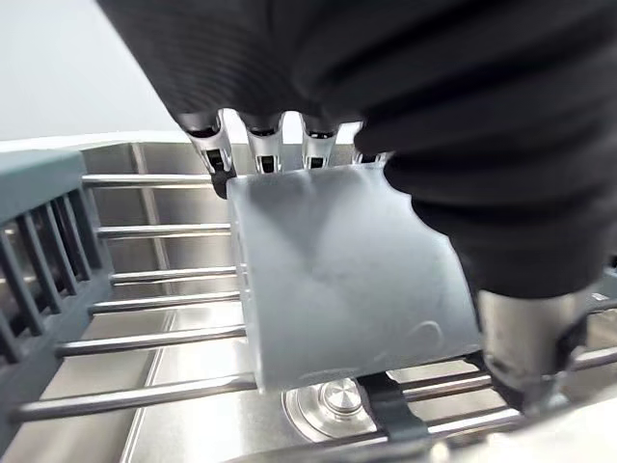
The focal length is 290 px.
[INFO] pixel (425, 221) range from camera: 0.070 m.
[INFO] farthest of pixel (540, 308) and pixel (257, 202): Pixel (257, 202).
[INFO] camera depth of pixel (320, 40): 0.050 m.
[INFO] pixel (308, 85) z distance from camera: 0.061 m.
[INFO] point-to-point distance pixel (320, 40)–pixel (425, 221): 0.044 m.
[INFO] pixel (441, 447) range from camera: 0.116 m.
